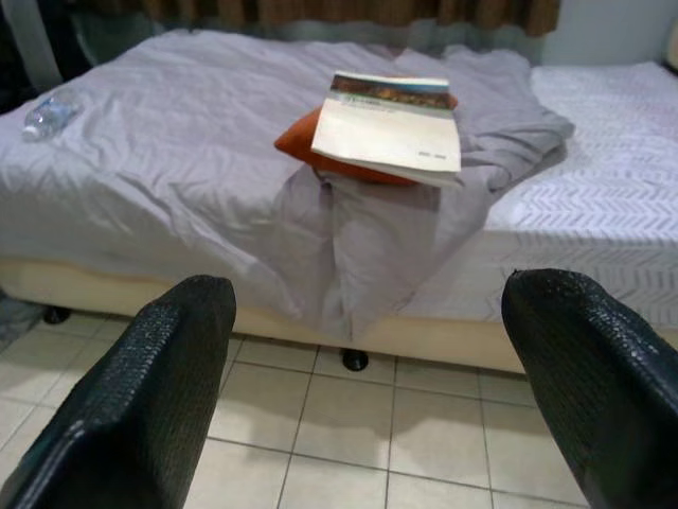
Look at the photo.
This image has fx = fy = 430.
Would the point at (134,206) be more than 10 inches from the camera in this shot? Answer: Yes
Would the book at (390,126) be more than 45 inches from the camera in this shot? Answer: No
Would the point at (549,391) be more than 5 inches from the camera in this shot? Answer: No
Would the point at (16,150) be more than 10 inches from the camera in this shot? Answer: Yes
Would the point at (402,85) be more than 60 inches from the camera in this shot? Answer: No
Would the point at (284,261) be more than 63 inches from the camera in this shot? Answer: No
